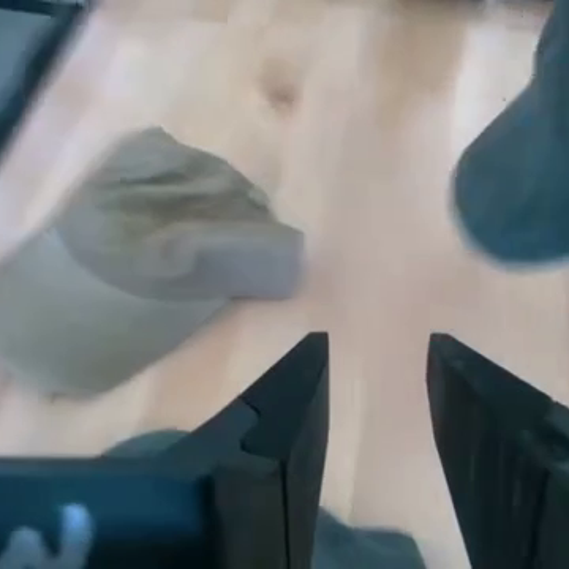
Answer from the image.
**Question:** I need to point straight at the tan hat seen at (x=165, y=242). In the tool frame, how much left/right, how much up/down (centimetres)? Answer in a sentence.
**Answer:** It's 11.8 cm left and 3.8 cm down in the gripper's frame.

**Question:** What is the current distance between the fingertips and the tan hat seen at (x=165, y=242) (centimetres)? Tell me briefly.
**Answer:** 26.0 cm from the fingertips.

